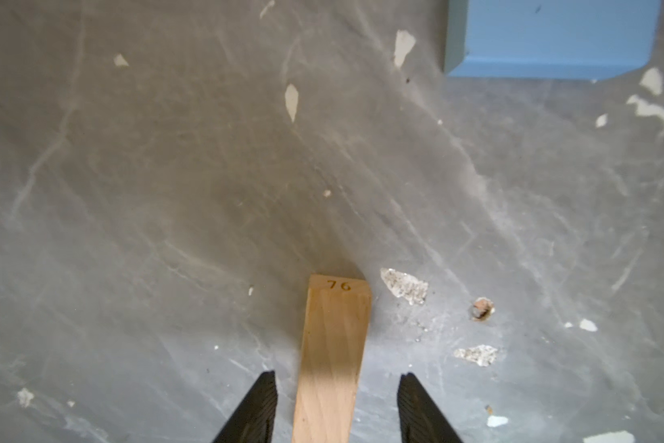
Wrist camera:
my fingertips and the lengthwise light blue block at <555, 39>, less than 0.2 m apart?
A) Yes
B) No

A

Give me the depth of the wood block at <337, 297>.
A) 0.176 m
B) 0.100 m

B

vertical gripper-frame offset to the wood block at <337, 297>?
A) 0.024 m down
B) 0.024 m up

B

